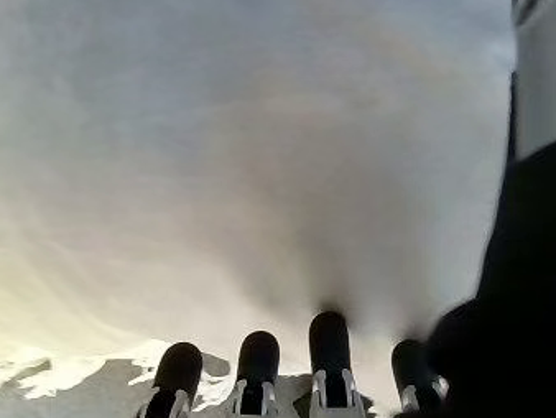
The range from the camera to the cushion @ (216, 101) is 16.2cm.
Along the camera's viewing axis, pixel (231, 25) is 16.2cm out.
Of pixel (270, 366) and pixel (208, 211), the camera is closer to pixel (270, 366).
